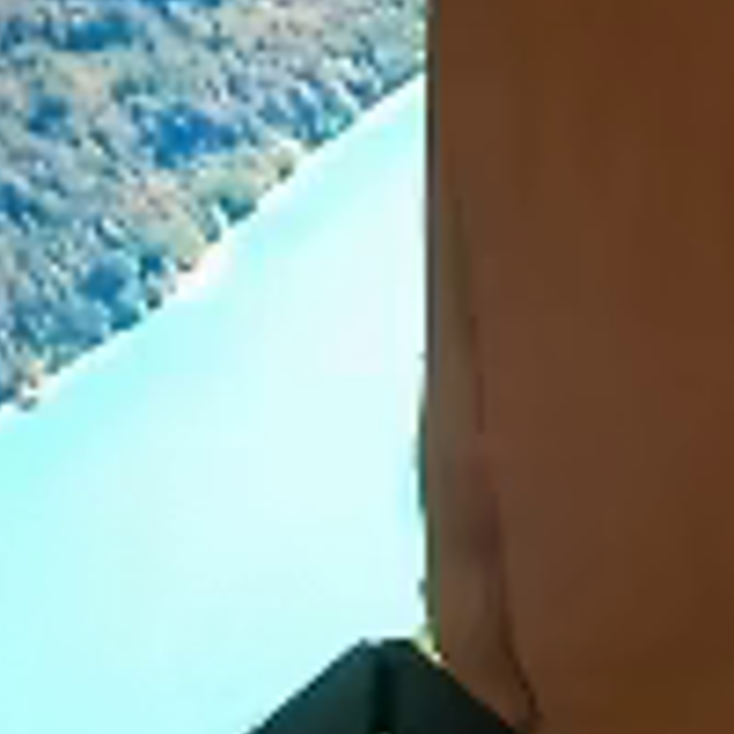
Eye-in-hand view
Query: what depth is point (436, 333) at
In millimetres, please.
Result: 459 mm.
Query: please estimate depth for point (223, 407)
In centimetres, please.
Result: Roughly 47.5 cm.
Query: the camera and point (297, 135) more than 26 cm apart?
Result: Yep
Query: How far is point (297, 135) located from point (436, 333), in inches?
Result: Close to 2.6 in.
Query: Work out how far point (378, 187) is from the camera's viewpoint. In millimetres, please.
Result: Its depth is about 467 mm.
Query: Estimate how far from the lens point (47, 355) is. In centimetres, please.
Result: The depth is 48.8 cm.
